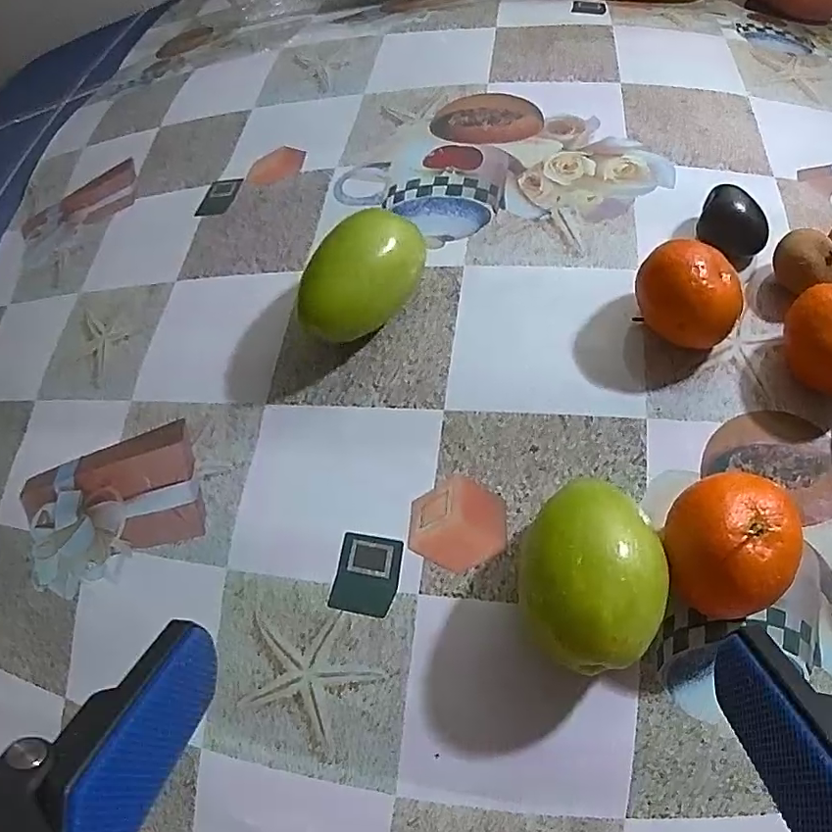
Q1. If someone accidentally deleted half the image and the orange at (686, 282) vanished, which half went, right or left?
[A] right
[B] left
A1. [A] right

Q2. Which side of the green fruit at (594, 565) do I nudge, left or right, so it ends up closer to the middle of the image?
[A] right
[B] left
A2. [A] right

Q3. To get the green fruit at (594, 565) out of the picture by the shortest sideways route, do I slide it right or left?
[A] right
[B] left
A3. [A] right

